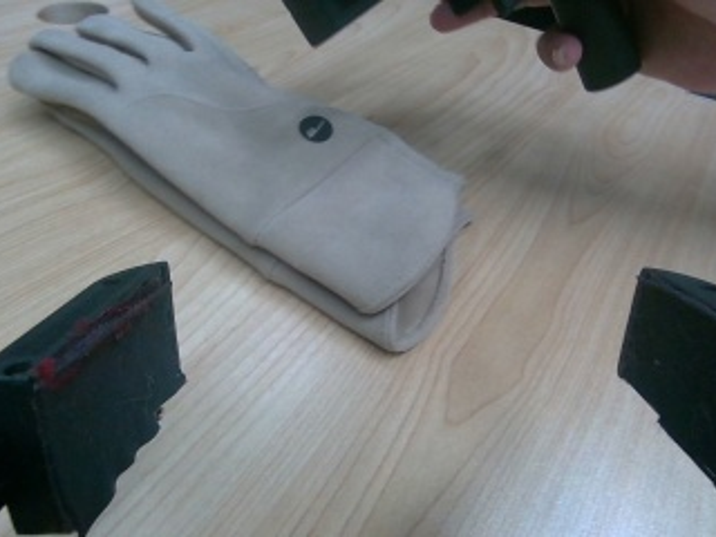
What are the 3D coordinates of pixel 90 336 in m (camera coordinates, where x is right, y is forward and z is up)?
(-0.037, 0.067, -0.010)

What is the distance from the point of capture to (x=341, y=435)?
15.1 cm

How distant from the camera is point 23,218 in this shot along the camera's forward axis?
0.207 meters

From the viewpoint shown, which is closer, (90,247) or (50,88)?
(90,247)

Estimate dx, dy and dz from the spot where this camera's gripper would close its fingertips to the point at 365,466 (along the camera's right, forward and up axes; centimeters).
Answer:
(-0.6, 3.1, -5.1)

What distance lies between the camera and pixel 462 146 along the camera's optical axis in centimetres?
27.5

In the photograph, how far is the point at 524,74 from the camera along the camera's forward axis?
0.350 metres

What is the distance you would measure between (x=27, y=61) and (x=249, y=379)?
21.3 centimetres

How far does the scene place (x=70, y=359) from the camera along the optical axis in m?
0.062

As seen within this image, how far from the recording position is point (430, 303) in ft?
0.620

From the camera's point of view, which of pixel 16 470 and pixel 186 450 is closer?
pixel 16 470

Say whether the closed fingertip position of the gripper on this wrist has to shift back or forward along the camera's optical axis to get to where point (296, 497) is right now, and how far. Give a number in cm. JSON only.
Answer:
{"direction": "forward", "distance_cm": 2.3}

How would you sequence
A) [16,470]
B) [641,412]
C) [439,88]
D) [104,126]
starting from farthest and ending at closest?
[439,88]
[104,126]
[641,412]
[16,470]

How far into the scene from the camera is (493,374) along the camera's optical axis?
170 millimetres

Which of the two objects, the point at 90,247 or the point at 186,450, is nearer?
the point at 186,450

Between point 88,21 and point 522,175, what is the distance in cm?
23.9

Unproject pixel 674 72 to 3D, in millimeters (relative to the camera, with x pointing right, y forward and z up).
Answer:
(131, 201, 81)

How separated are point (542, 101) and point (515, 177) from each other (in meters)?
0.098

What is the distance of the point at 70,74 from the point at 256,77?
0.092 meters

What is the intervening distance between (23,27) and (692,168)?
17.69 inches

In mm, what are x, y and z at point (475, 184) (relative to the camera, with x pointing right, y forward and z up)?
(60, 250, 43)

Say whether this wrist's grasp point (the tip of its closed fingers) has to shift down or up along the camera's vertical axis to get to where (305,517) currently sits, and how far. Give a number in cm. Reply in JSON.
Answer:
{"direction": "down", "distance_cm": 6.1}

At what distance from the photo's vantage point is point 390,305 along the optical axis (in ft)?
0.577

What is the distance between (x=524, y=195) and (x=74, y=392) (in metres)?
0.227

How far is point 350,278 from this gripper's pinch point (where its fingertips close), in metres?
0.062

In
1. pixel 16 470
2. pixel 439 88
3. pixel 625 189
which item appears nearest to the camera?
pixel 16 470

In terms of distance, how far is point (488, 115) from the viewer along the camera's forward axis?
30.3cm
